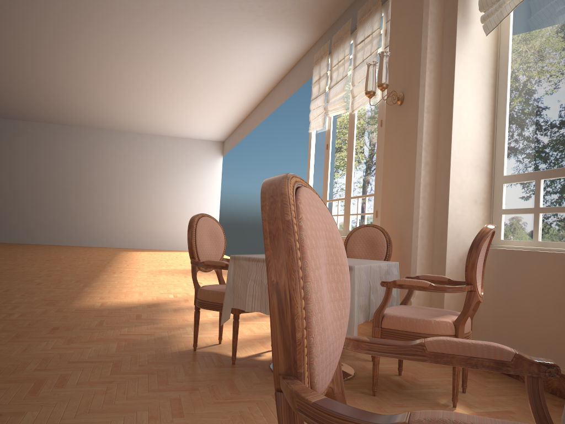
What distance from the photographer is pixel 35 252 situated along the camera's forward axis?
1224 centimetres

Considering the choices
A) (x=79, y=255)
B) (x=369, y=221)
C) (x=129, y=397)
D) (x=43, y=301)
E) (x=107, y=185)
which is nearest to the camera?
(x=129, y=397)

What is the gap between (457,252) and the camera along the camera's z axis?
350 cm

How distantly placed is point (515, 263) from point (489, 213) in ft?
1.88

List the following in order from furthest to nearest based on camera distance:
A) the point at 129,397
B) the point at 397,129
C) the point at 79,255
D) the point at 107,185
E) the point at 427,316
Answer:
the point at 107,185, the point at 79,255, the point at 397,129, the point at 427,316, the point at 129,397

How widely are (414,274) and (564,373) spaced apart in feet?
3.89

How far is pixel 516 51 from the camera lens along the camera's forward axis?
343 cm

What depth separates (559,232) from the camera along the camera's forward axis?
9.76 ft

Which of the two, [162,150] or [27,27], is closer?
[27,27]

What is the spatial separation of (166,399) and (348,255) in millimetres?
1924

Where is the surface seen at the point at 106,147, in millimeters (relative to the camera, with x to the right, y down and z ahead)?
(-6005, -2392, 16665)

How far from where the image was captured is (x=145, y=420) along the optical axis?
6.79 feet

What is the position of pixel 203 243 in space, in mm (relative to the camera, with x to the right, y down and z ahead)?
(-543, 177, 3358)

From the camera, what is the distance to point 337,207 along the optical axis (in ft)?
21.1

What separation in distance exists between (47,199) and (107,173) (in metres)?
2.07

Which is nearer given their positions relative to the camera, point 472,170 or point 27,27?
point 472,170

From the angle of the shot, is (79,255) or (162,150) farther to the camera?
(162,150)

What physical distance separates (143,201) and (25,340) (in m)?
14.1

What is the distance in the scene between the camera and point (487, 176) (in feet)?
11.7

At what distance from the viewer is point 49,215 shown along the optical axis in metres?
16.2

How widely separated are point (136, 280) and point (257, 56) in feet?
14.9

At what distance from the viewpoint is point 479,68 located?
357 centimetres

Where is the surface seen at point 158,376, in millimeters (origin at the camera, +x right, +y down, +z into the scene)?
(-678, 869, 2677)
